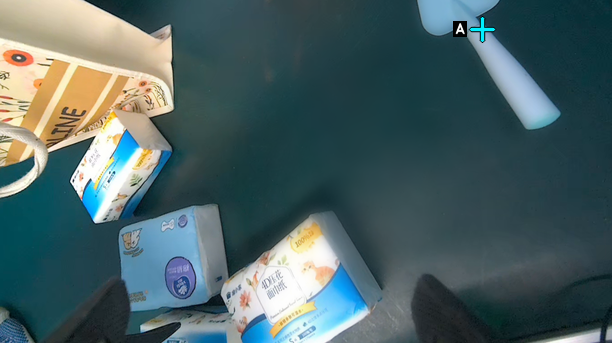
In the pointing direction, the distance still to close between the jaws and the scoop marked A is 24.1 centimetres.
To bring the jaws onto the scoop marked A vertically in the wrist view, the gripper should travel 3.5 centimetres up.
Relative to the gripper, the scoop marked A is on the right.
